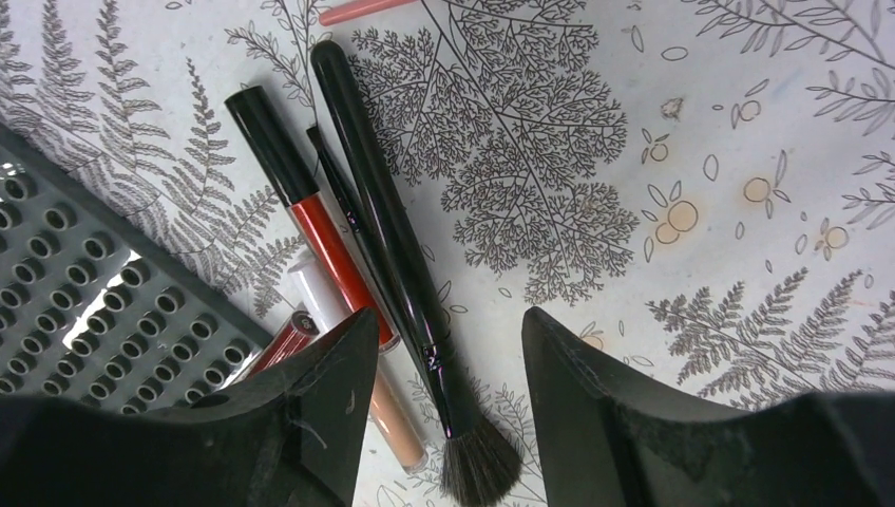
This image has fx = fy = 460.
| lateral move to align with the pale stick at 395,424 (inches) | left 1 |
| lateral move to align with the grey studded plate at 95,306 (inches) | left 6 |
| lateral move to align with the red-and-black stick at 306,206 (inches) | left 2 |
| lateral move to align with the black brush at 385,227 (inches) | left 1 |
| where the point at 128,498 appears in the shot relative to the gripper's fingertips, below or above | below |
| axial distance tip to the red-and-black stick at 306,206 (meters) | 0.03 |
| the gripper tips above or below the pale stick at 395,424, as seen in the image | above |
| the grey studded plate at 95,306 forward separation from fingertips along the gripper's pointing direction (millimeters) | 21 |
